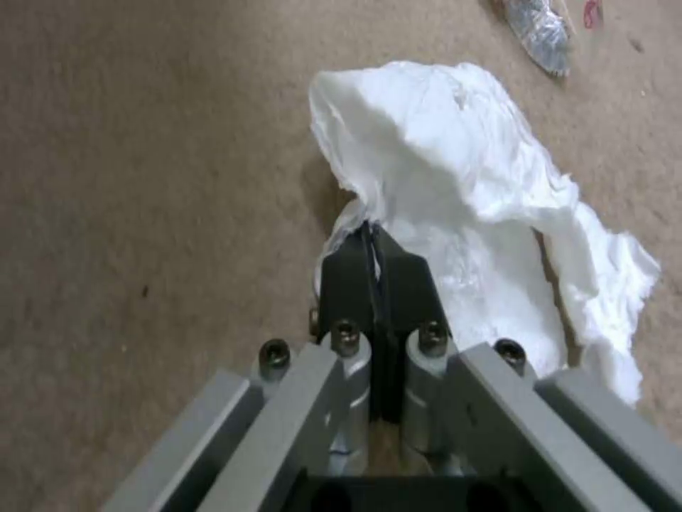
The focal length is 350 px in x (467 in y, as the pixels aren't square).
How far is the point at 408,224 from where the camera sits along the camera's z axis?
0.528ft

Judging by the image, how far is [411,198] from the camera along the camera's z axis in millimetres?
159

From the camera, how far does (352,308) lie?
0.10 metres

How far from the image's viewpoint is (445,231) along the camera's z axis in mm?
163

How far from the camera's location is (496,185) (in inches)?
6.36

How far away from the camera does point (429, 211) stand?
16.1cm

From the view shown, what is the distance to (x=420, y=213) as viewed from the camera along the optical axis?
16.1cm

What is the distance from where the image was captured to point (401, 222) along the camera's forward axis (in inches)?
6.31

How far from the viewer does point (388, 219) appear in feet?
0.52
